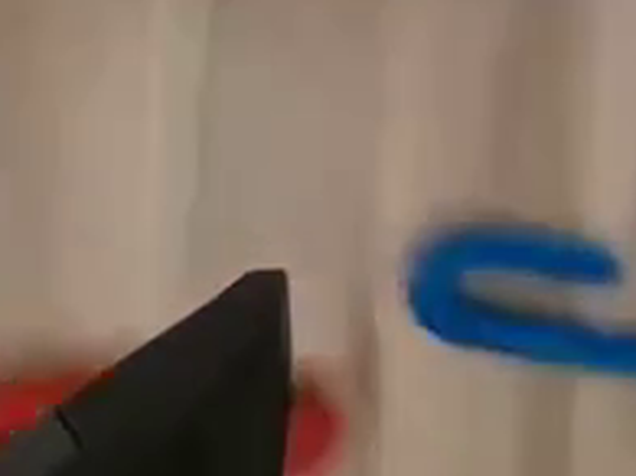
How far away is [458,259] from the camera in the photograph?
0.750 feet

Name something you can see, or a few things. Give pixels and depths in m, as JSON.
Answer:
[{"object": "blue T-handle key", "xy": [598, 278], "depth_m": 0.235}]

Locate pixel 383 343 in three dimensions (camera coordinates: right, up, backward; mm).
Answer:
(15, -23, -235)

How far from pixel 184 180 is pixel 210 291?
0.025m

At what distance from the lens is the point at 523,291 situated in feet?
0.768

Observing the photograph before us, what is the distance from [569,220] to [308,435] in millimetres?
75

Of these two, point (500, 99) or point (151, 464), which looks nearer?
point (151, 464)

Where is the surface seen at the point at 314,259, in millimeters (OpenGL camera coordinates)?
(0, -4, -224)

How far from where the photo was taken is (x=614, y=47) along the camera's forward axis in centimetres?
21.2

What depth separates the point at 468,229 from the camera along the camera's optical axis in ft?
0.740

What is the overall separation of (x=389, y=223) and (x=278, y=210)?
23mm

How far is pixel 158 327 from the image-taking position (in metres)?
0.227

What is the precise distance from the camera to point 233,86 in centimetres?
20.6

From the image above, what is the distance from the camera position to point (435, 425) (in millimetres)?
246

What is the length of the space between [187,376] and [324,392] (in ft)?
0.521

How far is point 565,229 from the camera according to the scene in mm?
229
